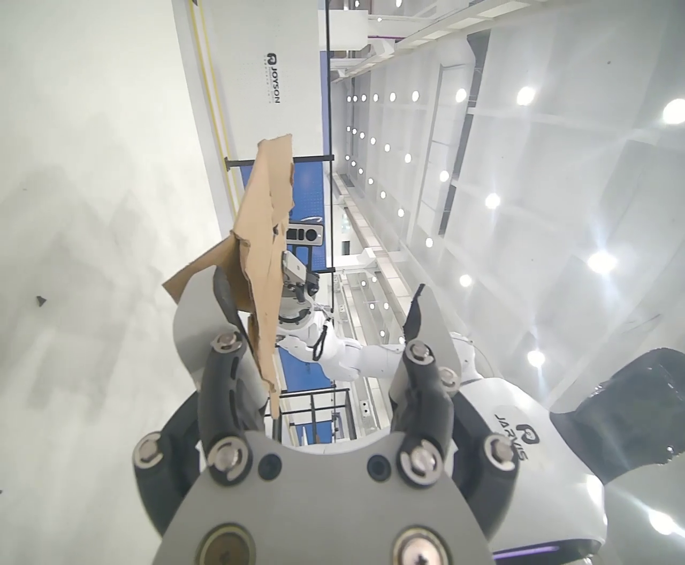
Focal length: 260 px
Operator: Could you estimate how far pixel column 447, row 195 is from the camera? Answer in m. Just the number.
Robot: 5.480
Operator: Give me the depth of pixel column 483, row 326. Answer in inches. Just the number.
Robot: 191.7
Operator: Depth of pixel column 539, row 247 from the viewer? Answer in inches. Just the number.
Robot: 150.1
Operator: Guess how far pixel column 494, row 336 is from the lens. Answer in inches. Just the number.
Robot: 183.5
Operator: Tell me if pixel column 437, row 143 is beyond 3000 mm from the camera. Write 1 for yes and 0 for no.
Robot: 1
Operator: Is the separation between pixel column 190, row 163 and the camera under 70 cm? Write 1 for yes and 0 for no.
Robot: 1
